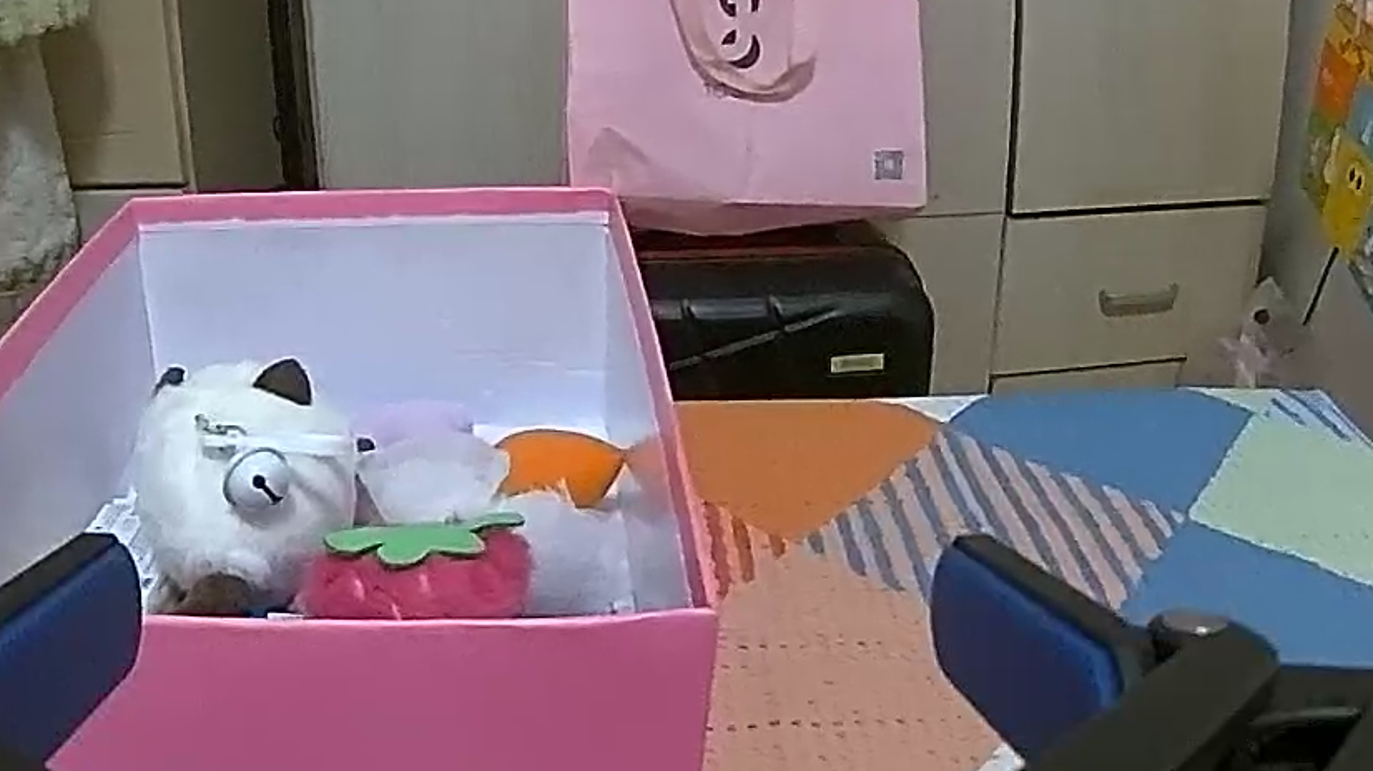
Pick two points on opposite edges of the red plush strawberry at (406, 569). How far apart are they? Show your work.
Actual span: about 6.4 cm
Endpoints: (305, 572), (530, 566)
Span in pixels = sqrt((530 - 305)^2 + (572 - 566)^2) = 225 px
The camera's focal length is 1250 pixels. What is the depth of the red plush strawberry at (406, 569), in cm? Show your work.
Depth = focal length * actual span / span in pixels = 1250 * 6.4 / 225 = 35.6 cm
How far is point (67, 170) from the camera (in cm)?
133.1
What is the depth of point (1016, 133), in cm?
120.6
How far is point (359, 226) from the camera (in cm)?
50.7
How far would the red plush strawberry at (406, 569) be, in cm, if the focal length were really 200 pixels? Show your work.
Depth = focal length * actual span / span in pixels = 200 * 6.4 / 225 = 5.7 cm
